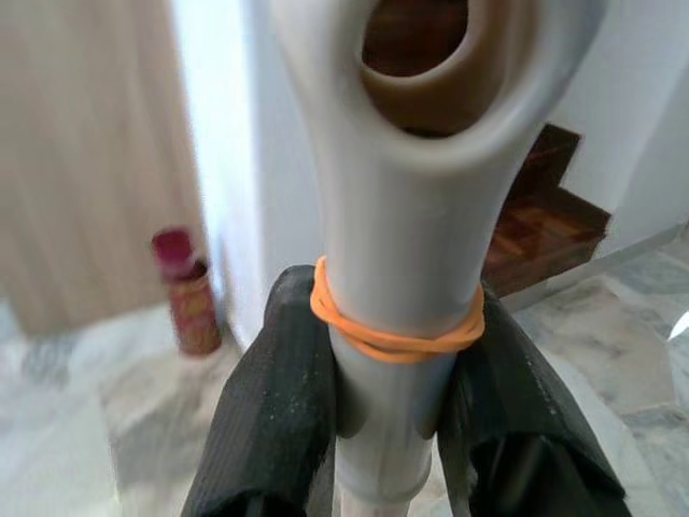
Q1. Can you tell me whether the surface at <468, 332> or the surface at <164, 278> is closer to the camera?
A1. The surface at <468, 332>

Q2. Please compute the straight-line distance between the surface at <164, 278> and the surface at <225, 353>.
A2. 25.1 cm

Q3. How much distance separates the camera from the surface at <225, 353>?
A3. 103.9 cm

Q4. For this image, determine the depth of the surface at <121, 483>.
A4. 80.4 cm

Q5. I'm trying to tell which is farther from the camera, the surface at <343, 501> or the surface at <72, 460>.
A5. The surface at <72, 460>

